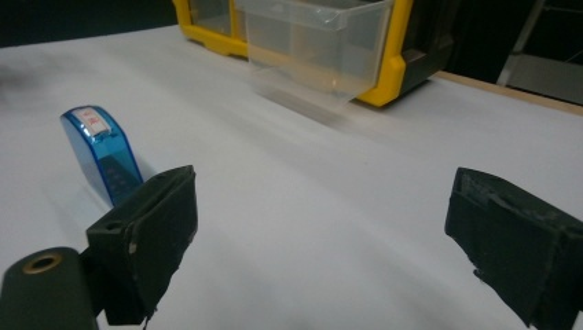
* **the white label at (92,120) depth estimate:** 0.167m
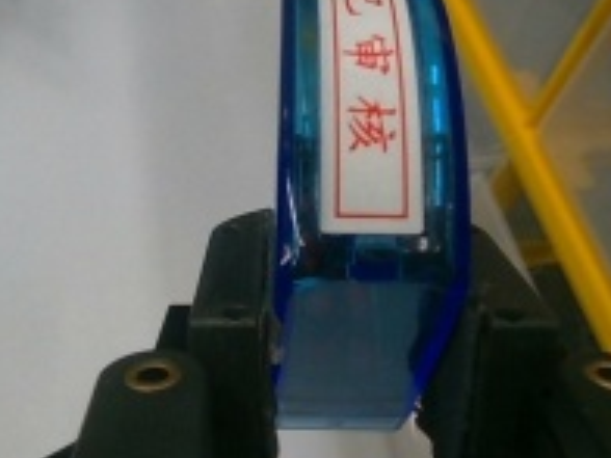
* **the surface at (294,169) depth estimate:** 0.077m
